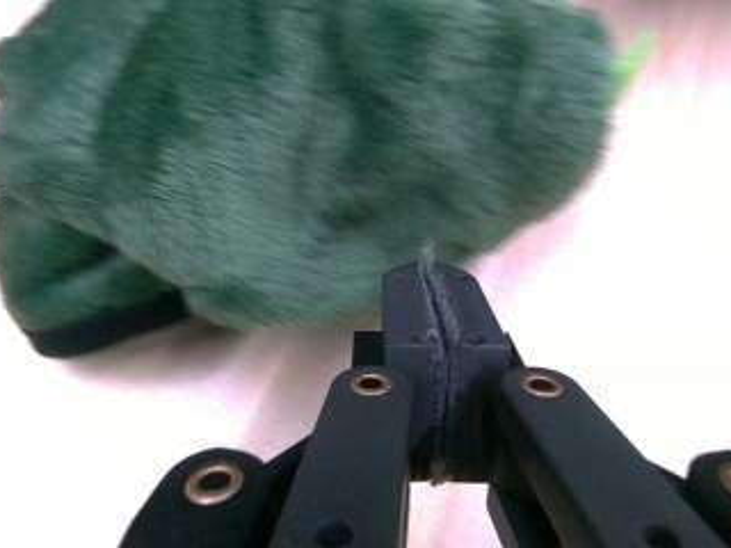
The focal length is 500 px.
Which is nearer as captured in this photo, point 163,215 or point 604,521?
point 604,521

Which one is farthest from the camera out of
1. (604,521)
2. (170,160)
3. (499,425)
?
(170,160)

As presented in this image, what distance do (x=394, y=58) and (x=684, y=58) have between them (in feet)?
0.537

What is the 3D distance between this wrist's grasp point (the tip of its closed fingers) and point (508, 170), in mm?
40

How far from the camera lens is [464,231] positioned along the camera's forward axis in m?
0.126

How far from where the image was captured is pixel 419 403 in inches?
3.14

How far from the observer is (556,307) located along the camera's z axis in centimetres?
15.2

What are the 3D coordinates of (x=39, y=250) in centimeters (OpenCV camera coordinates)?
(-8.3, -0.6, 12.8)

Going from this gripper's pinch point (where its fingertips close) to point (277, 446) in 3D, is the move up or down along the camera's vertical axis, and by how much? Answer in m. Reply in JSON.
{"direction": "down", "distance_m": 0.038}

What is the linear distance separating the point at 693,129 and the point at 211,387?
19.6cm

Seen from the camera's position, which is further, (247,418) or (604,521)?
(247,418)

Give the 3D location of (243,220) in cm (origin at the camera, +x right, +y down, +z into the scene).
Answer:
(-2.9, -1.3, 11.9)

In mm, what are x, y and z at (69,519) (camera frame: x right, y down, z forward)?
(-72, 60, 123)

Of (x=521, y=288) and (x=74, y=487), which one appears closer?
(x=74, y=487)

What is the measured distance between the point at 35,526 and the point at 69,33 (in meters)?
0.120

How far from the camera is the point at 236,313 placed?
12.6 cm

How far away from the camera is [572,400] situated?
6.8 centimetres

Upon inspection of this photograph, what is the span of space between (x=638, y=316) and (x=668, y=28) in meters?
0.140

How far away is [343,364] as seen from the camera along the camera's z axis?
0.141 meters

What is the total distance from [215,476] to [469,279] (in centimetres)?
5.8

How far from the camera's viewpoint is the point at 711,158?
180mm

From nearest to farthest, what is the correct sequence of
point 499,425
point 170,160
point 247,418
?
1. point 499,425
2. point 170,160
3. point 247,418

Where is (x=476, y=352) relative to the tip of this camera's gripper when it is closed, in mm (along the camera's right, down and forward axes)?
(4, 5, -35)

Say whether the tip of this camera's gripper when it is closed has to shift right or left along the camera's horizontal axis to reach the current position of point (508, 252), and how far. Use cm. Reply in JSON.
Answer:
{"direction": "right", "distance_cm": 3.3}

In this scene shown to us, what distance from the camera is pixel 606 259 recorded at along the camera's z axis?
160 millimetres

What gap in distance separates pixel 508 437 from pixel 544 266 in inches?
3.95

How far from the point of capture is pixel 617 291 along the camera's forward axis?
0.511 feet
